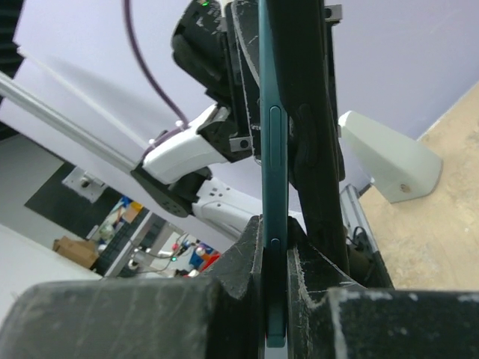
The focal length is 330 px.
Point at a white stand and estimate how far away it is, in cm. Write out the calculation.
Position in the image: (404, 166)
Endpoints: (345, 143), (435, 187)
Size in the image = √((435 - 345)² + (187 - 143)²) = 100 px
Actual size ≈ 17.8 cm
Depth = focal length · actual size / size in the image = 330 · 17.8 / 100 = 58.7 cm
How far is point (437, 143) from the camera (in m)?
0.65
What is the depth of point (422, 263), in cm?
50.4
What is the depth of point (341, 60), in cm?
70.8
